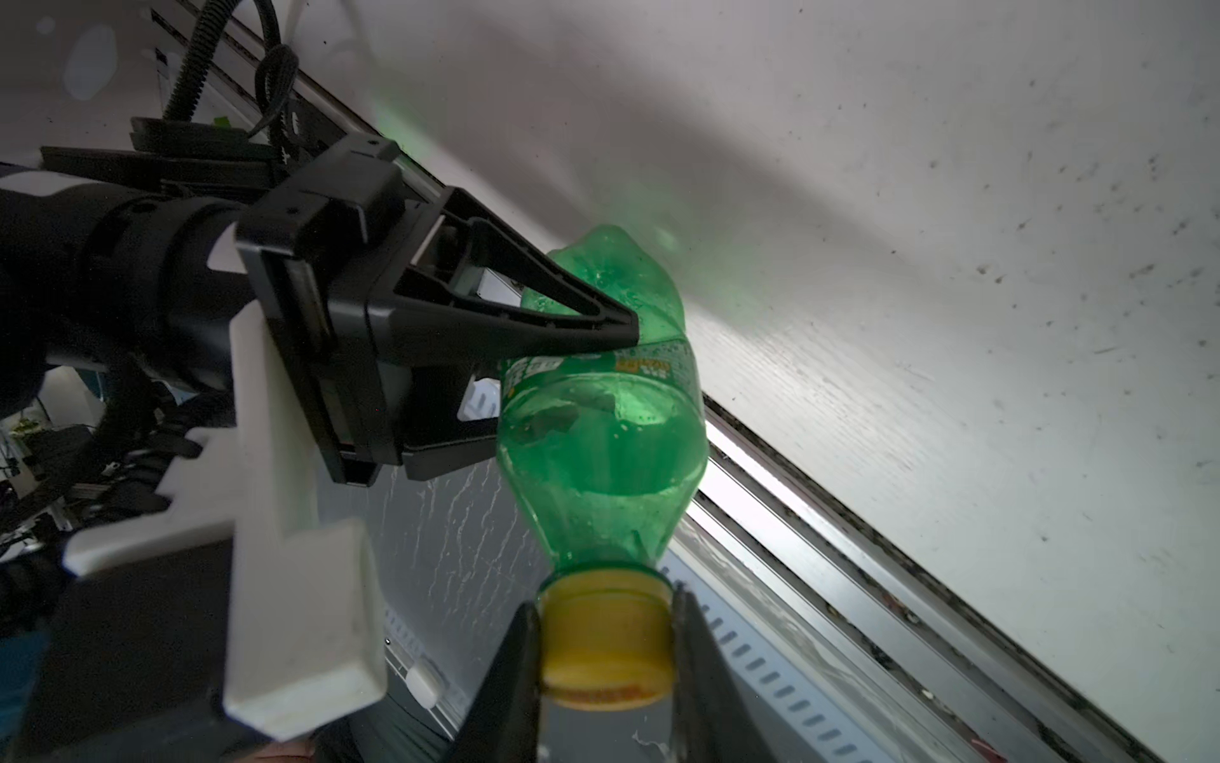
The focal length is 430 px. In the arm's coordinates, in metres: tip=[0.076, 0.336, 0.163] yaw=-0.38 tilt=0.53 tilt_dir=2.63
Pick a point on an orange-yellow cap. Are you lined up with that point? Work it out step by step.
Orange-yellow cap: at (604, 654)
Going straight down, the gripper lands at: (609, 620)
Error right in the image: about 0.005 m
Error up in the image: about 0.006 m (measured parallel to the ground, though from here the point appears below the landing spot)
Image right, in the arm's axes = (cos(yaw), sin(yaw)) = (cos(-0.38), sin(-0.38)) = (0.929, -0.371)
Image up, in the arm's axes = (-sin(yaw), cos(yaw)) = (0.371, 0.929)
Move = error right * image right + error up * image up = 0.005 * (0.929, -0.371) + 0.006 * (0.371, 0.929) = (0.007, 0.004) m
New position = tip + move = (0.076, 0.336) + (0.007, 0.004) = (0.083, 0.340) m
Length of the move = sqrt(0.007^2 + 0.004^2) = 0.008 m
Lined up (within 0.02 m)? 0.008 < 0.02, so yes
